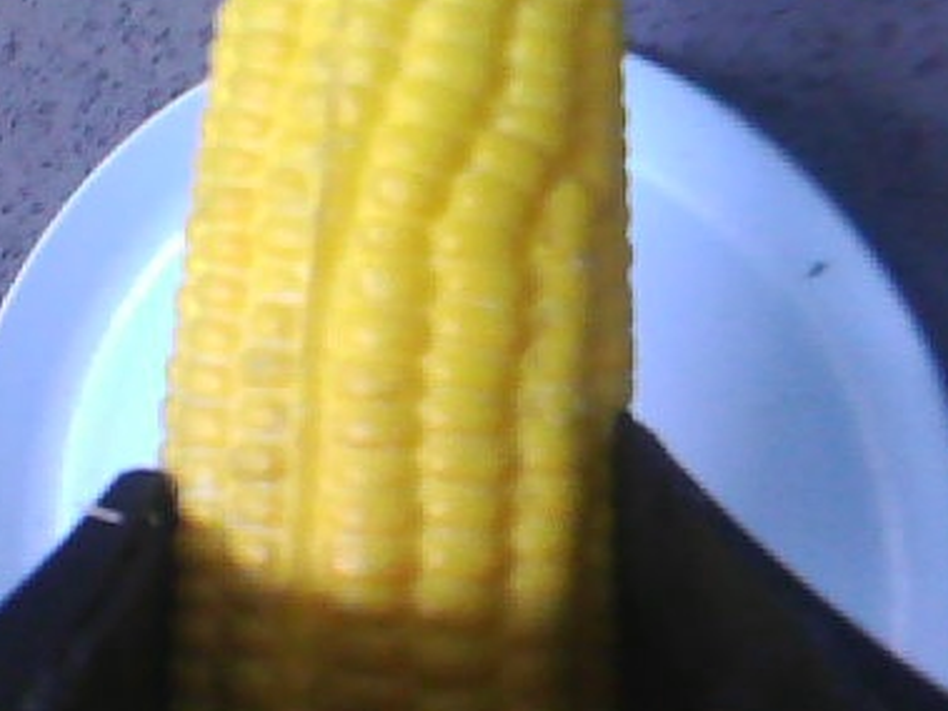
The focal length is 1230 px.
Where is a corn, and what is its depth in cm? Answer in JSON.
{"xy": [401, 354], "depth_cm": 9.2}
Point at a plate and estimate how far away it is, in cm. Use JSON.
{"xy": [786, 379], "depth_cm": 19.2}
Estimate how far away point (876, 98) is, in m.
0.204
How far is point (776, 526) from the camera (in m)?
0.189
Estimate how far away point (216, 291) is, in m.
0.101
